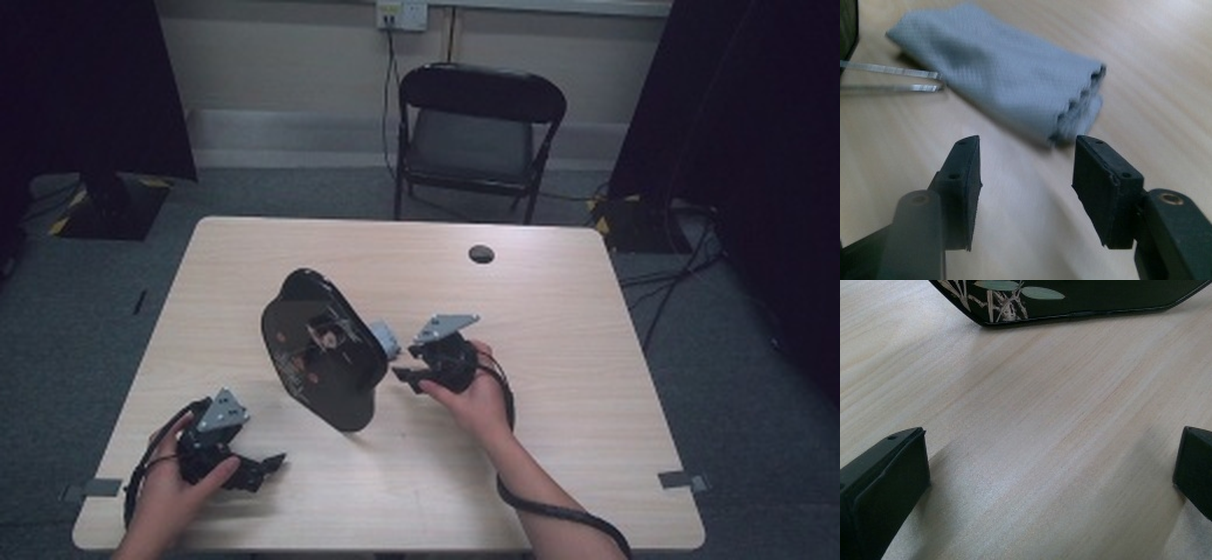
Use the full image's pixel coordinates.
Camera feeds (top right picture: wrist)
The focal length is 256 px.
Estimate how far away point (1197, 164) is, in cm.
14.0
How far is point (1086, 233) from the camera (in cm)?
12.1
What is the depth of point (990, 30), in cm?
19.7
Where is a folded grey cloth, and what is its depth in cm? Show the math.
Location: (1003, 71)
Opposite edges: (895, 25), (1097, 114)
Size in pixels = sqrt((1097 - 895)**2 + (114 - 25)**2) = 221 px
True size ~ 15.2 cm
Distance from the camera = focal length * true size / size in pixels = 256 * 15.2 / 221 = 17.6 cm
